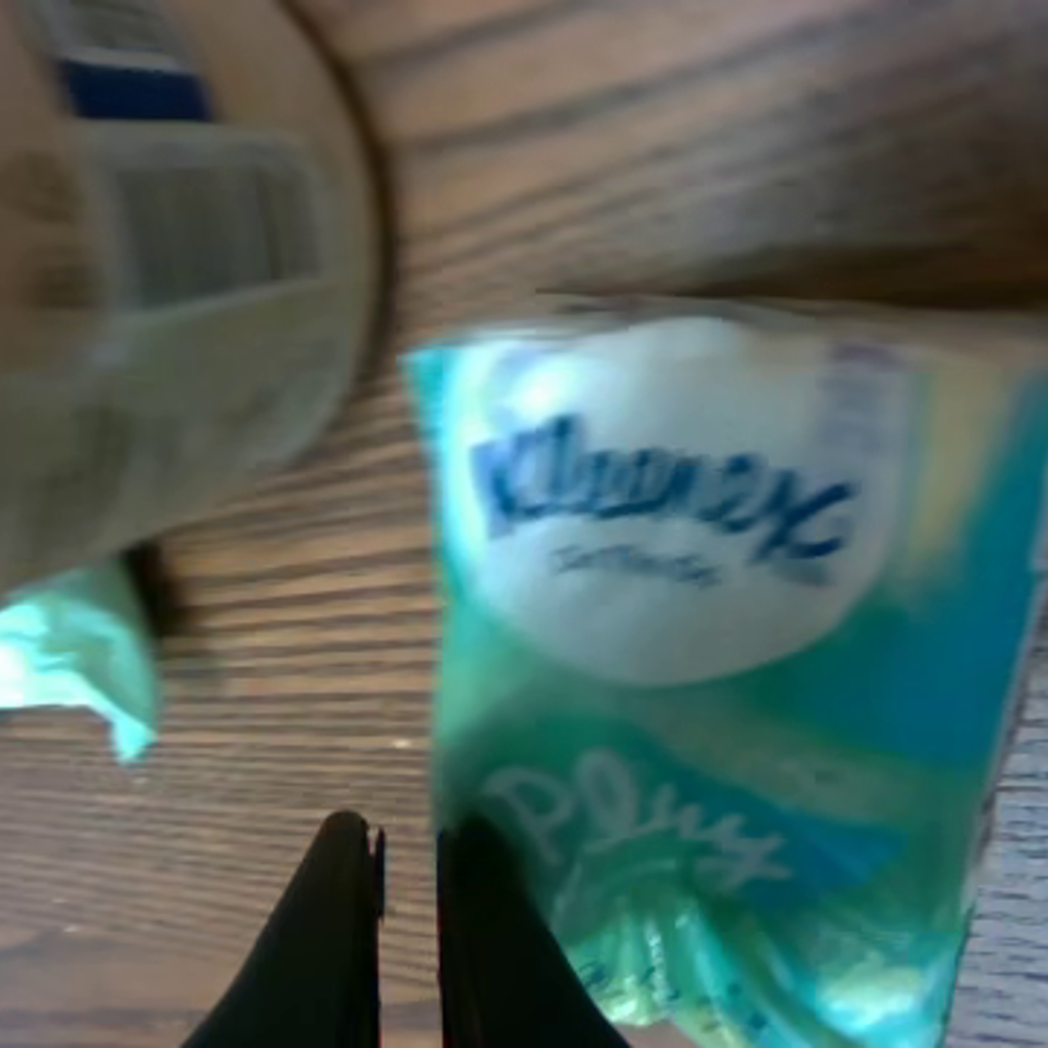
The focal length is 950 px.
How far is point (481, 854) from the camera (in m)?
0.08
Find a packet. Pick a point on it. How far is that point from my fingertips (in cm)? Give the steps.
Where the fingertips would meet: pixel (432, 866), depth ≈ 9.5 cm
Packet: pixel (755, 484), depth ≈ 6.5 cm
Ahead = object depth - fingertip depth = 6.5 - 9.5 = -3.0 cm
Right of the fingertips ≈ 2.2 cm
Down from the fingertips ≈ -3.7 cm
Total distance = √(ahead² + right² + down²) = √((-3.0)² + 2.2² + (-3.7)²) = 5.2 cm
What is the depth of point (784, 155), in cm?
8.6
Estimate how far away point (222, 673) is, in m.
0.15
